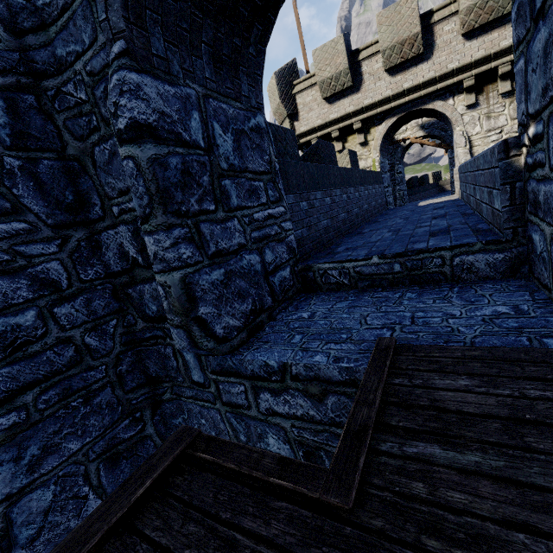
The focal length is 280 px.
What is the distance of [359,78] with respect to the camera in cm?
1134

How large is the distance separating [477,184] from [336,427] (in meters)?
4.60

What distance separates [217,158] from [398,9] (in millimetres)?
11588

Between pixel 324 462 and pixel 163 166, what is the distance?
320 cm

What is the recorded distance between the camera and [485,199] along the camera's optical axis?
13.2 ft

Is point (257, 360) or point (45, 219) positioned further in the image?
point (45, 219)

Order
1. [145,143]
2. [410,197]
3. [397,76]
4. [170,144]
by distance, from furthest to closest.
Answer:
[410,197], [397,76], [170,144], [145,143]

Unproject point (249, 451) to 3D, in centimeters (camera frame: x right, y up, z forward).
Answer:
(-16, -100, 158)

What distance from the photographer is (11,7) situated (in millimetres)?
2830

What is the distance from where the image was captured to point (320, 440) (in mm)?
2668

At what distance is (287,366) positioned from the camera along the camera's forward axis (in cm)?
260

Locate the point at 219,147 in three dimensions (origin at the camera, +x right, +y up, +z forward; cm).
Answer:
(-64, 146, 312)

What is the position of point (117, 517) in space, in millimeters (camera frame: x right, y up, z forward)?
(-779, -1176, 1352)

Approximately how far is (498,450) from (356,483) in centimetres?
68

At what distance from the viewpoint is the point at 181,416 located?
378cm

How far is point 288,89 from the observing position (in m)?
12.6

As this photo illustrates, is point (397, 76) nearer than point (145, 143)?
No

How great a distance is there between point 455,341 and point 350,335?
89 centimetres

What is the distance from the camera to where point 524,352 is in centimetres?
188

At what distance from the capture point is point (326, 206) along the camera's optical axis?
19.5ft

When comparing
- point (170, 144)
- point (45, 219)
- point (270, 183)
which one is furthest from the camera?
point (270, 183)

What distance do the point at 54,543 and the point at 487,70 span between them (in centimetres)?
1529

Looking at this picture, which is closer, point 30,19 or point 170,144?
point 170,144
